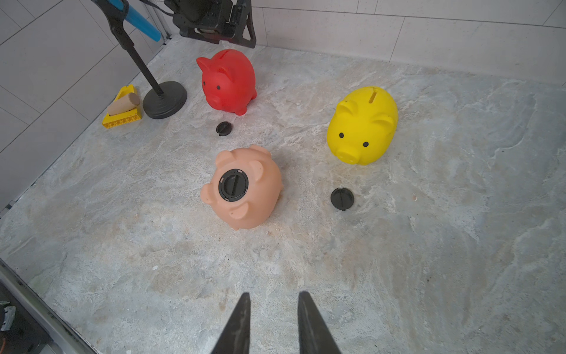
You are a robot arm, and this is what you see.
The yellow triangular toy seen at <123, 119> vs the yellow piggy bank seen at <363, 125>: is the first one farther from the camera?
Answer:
Yep.
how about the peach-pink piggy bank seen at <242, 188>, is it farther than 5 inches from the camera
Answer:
Yep.
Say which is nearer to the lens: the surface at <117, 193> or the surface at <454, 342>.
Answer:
The surface at <454, 342>.
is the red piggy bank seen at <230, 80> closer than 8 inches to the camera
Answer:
Nope.
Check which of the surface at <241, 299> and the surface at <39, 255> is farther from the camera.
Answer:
The surface at <39, 255>.
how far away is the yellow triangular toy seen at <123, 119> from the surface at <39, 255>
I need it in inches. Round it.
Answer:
About 13 inches.
